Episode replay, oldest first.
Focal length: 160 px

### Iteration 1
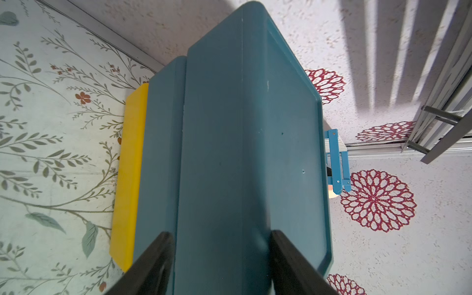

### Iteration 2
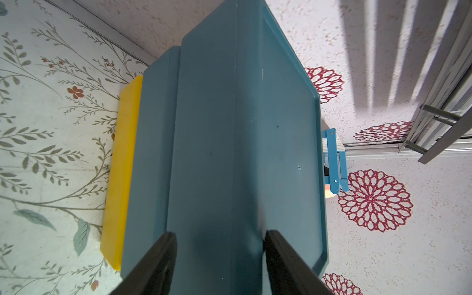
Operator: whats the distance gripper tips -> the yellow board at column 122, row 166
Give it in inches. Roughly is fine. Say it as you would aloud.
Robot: six inches
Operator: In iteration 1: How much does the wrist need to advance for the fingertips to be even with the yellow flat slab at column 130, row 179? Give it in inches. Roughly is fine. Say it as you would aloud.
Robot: three inches
